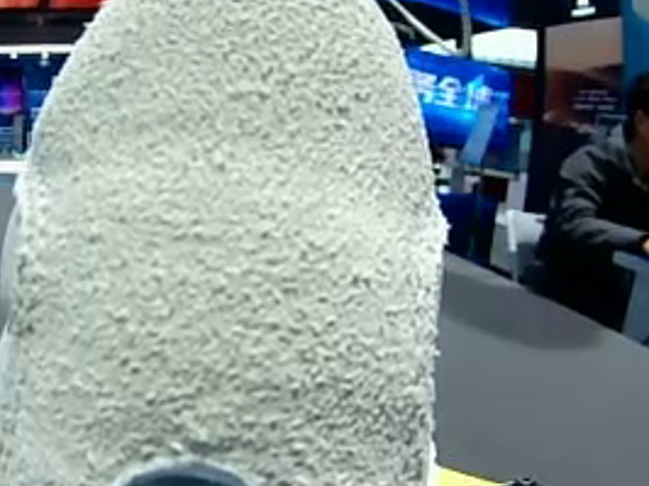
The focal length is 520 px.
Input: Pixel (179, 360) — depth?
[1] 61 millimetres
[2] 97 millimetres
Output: [1]
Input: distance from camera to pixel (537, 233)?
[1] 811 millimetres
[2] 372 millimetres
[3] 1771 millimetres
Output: [3]
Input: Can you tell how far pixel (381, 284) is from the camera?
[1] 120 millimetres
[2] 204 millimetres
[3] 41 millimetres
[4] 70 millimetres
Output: [4]
